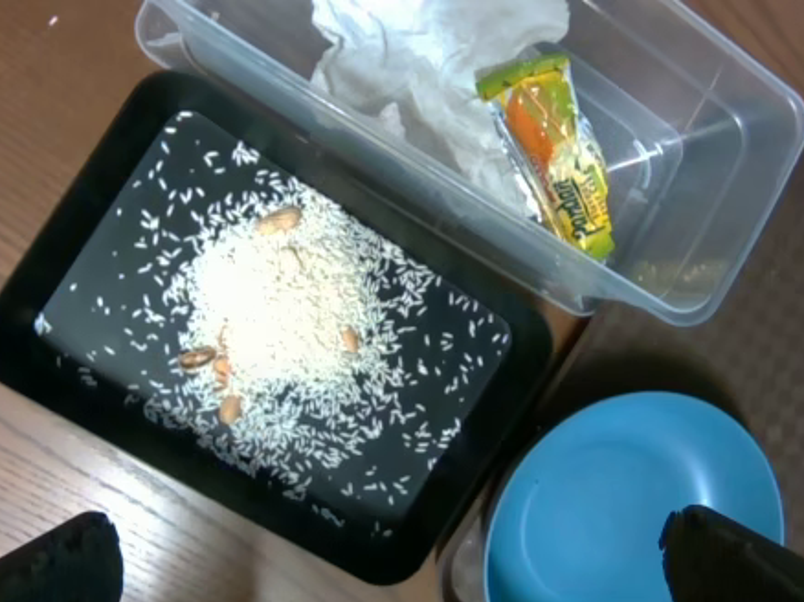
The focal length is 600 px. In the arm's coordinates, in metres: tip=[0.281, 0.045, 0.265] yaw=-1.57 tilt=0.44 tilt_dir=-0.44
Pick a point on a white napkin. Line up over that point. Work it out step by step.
White napkin: pixel (413, 46)
Spot straight below the gripper: (297, 361)
Gap right in the image ~ 0.063 m
Gap up in the image ~ 0.180 m
Image right, in the arm's axes = (cos(yaw), sin(yaw)) = (cos(-1.57), sin(-1.57)) = (0.001, -1.000)
Image up, in the arm's axes = (-sin(yaw), cos(yaw)) = (1.000, 0.001)
Move = gap right * image right + gap up * image up = 0.063 * (0.001, -1.000) + 0.180 * (1.000, 0.001) = (0.180, -0.063) m
Goal = tip + move = (0.281, 0.045) + (0.180, -0.063) = (0.461, -0.018) m
Distance to move = sqrt(0.180**2 + (-0.063)**2) = 0.191 m
Lined up to begin with (within 0.02 m)? 0.191 >= 0.02, so no
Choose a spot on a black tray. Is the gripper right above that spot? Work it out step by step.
Black tray: pixel (39, 367)
Spot straight below the gripper: (297, 361)
Gap right in the image ~ -0.145 m
Gap up in the image ~ -0.002 m
Image right, in the arm's axes = (cos(yaw), sin(yaw)) = (cos(-1.57), sin(-1.57)) = (0.001, -1.000)
Image up, in the arm's axes = (-sin(yaw), cos(yaw)) = (1.000, 0.001)
Move = gap right * image right + gap up * image up = -0.145 * (0.001, -1.000) + (-0.002) * (1.000, 0.001) = (-0.002, 0.145) m
Goal = tip + move = (0.281, 0.045) + (-0.002, 0.145) = (0.279, 0.190) m
Distance to move = sqrt((-0.002)**2 + 0.145**2) = 0.145 m
Lined up (within 0.02 m)? 0.145 >= 0.02, so no
